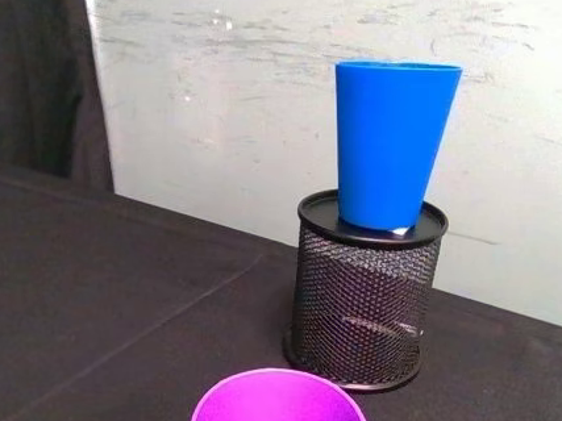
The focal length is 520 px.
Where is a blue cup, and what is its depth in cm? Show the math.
Location: (392, 105)
Edge pixels: (391, 229), (399, 63)
Size in the image = √((399 - 391)² + (229 - 63)²) = 166 px
Real size ≈ 8.4 cm
Distance = focal length · real size / size in the image = 520 · 8.4 / 166 = 26.3 cm
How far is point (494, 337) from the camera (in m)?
0.367
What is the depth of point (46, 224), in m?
0.536
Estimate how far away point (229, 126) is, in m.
0.837
